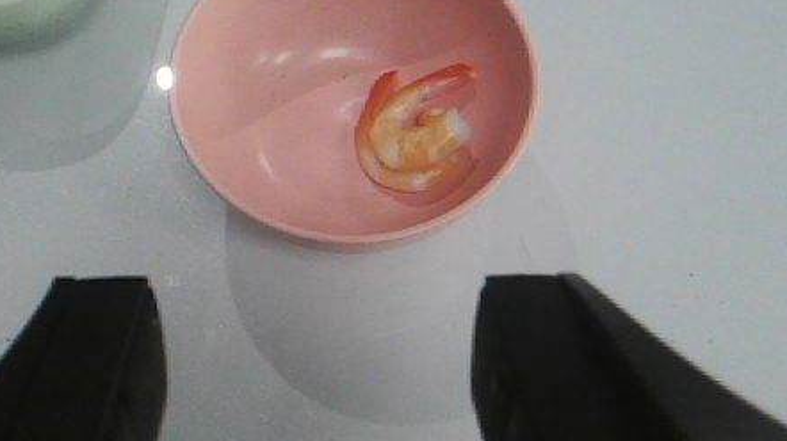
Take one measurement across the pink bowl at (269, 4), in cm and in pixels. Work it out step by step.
True size ≈ 13.1 cm
Edges: (171, 88), (536, 88)
Size in the image = 536 − 171 = 365 px
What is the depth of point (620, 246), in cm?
34.3
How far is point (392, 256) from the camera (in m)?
0.346
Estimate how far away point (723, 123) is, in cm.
36.8
